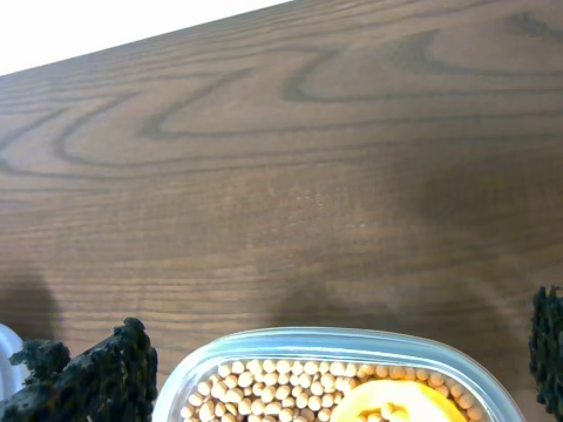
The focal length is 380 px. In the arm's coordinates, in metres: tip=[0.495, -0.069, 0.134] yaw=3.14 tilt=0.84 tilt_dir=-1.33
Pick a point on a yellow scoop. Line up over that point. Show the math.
Yellow scoop: pixel (413, 397)
Going straight down, the gripper lands at: (373, 354)
Error right in the image ≈ 0.015 m
Error up in the image ≈ -0.018 m
Image right, in the arm's axes = (cos(yaw), sin(yaw)) = (cos(3.14), sin(3.14)) = (-1.000, 0.002)
Image up, in the arm's axes = (-sin(yaw), cos(yaw)) = (-0.002, -1.000)
Move = error right × image right + error up × image up = 0.015 × (-1.000, 0.002) + (-0.018) × (-0.002, -1.000) = (-0.015, 0.018) m
Goal = tip + move = (0.495, -0.069) + (-0.015, 0.018) = (0.480, -0.051) m
Length of the move = √((-0.015)² + 0.018²) = 0.023 m
Already lined up (within 0.02 m)? 0.023 ≥ 0.02, so no
